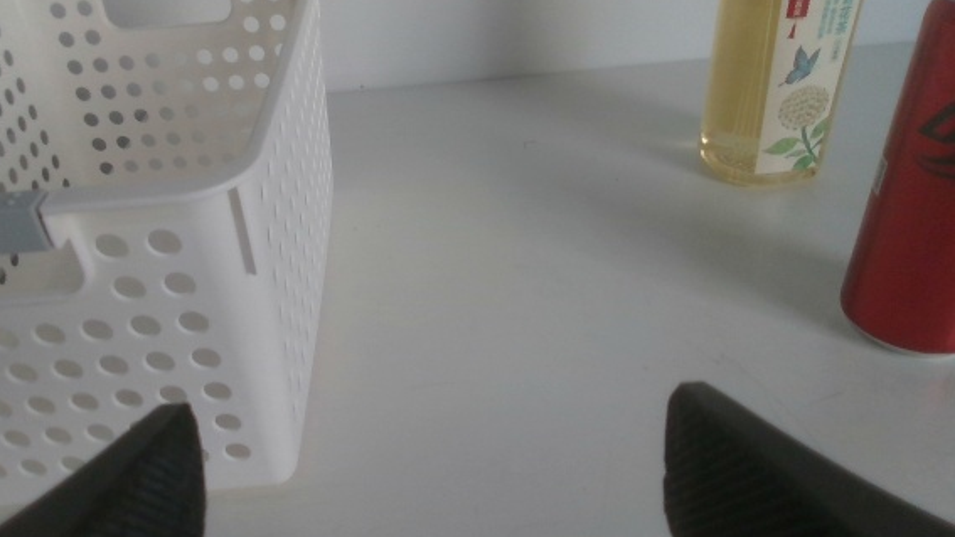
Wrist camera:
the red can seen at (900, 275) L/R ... Right.
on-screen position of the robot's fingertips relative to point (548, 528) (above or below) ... Above.
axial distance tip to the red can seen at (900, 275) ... 18.9 cm.
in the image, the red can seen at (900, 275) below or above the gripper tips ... Above.
